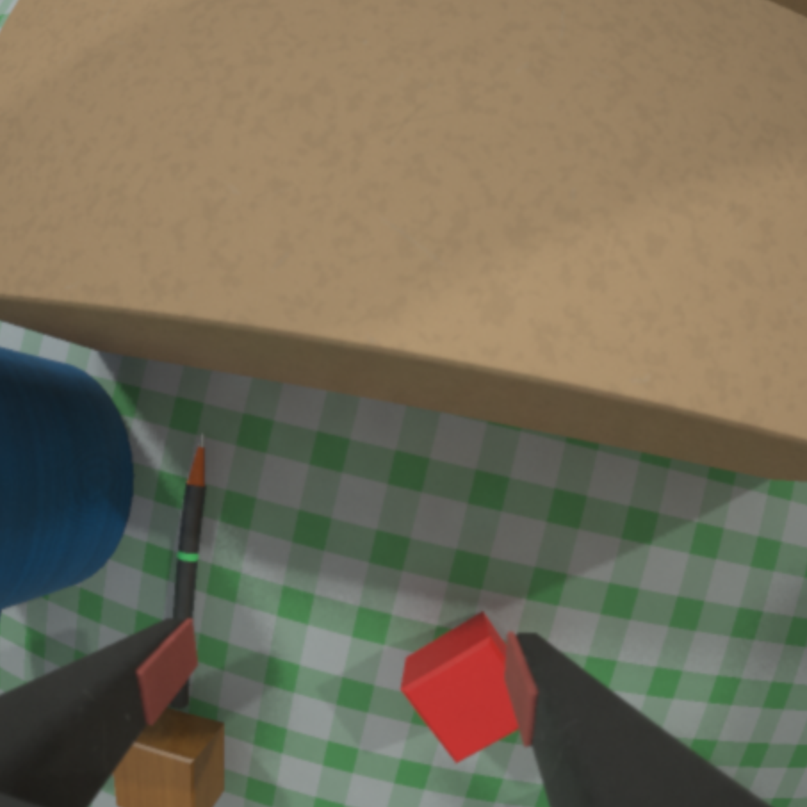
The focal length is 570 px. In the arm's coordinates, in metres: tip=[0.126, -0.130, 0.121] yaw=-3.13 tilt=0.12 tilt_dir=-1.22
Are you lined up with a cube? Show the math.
Cube: pixel (462, 688)
Going straight down, the gripper lands at: (380, 582)
Error right in the picture ≈ 0.026 m
Error up in the picture ≈ -0.023 m
Picture right, in the arm's axes = (cos(yaw), sin(yaw)) = (cos(-3.13), sin(-3.13)) = (-1.000, -0.012)
Picture up, in the arm's axes = (-sin(yaw), cos(yaw)) = (0.012, -1.000)
Move = error right × picture right + error up × picture up = 0.026 × (-1.000, -0.012) + (-0.023) × (0.012, -1.000) = (-0.026, 0.023) m
New position = tip + move = (0.126, -0.130) + (-0.026, 0.023) = (0.100, -0.107) m
Length of the move = √((-0.026)² + 0.023²) = 0.035 m
Lined up (within 0.02 m)? 0.035 ≥ 0.02, so no
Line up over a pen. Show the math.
Pen: pixel (189, 551)
Going straight down, the gripper lands at: (380, 582)
Error right in the picture ≈ -0.064 m
Error up in the picture ≈ 0.009 m
Picture right, in the arm's axes = (cos(yaw), sin(yaw)) = (cos(-3.13), sin(-3.13)) = (-1.000, -0.012)
Picture up, in the arm's axes = (-sin(yaw), cos(yaw)) = (0.012, -1.000)
Move = error right × picture right + error up × picture up = -0.064 × (-1.000, -0.012) + 0.009 × (0.012, -1.000) = (0.064, -0.008) m
New position = tip + move = (0.126, -0.130) + (0.064, -0.008) = (0.190, -0.138) m
Length of the move = √(0.064² + (-0.008)²) = 0.064 m
Lined up before the move (within 0.02 m)? 0.064 ≥ 0.02, so no
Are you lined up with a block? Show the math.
Block: pixel (173, 770)
Going straight down, the gripper lands at: (380, 582)
Error right in the picture ≈ -0.065 m
Error up in the picture ≈ -0.061 m
Picture right, in the arm's axes = (cos(yaw), sin(yaw)) = (cos(-3.13), sin(-3.13)) = (-1.000, -0.012)
Picture up, in the arm's axes = (-sin(yaw), cos(yaw)) = (0.012, -1.000)
Move = error right × picture right + error up × picture up = -0.065 × (-1.000, -0.012) + (-0.061) × (0.012, -1.000) = (0.064, 0.062) m
New position = tip + move = (0.126, -0.130) + (0.064, 0.062) = (0.190, -0.068) m
Length of the move = √(0.064² + 0.062²) = 0.089 m
Lined up (within 0.02 m)? 0.089 ≥ 0.02, so no
